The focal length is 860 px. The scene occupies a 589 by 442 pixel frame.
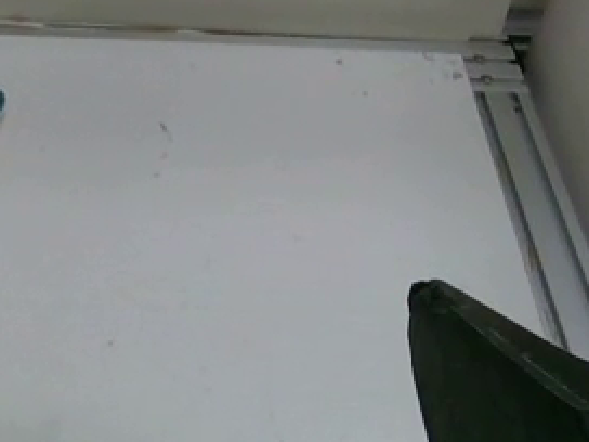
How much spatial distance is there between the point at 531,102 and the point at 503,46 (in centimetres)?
7.8

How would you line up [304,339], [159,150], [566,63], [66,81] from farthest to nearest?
[566,63] > [66,81] > [159,150] > [304,339]

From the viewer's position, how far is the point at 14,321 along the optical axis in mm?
537

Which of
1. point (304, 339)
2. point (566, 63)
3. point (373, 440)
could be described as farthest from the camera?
point (566, 63)

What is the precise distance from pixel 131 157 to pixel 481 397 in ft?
1.84

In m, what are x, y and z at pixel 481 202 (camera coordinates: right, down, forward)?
(0.138, -0.014, 0.661)

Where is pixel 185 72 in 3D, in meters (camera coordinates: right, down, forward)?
(-0.094, -0.127, 0.726)

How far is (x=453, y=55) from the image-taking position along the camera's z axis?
781 millimetres

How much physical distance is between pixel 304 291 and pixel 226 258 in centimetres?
5.8

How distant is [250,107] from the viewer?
0.70 meters

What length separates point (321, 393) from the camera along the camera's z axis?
533 millimetres

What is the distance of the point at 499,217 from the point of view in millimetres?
653

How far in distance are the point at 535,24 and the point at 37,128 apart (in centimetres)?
46.9

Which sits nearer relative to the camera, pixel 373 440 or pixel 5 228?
pixel 373 440

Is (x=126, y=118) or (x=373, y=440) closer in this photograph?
(x=373, y=440)

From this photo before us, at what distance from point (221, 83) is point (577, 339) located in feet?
1.11

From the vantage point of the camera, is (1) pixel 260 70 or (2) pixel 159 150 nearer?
(2) pixel 159 150

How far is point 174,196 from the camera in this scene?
627mm

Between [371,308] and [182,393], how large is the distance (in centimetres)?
14.1

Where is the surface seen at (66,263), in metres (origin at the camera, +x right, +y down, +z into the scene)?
(-0.157, 0.029, 0.575)

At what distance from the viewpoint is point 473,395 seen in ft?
0.39

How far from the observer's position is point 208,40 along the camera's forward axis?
0.76 meters

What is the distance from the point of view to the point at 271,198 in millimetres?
637
